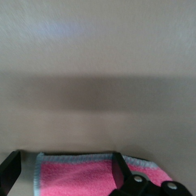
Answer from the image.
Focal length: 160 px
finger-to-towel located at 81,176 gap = 1.1 inches
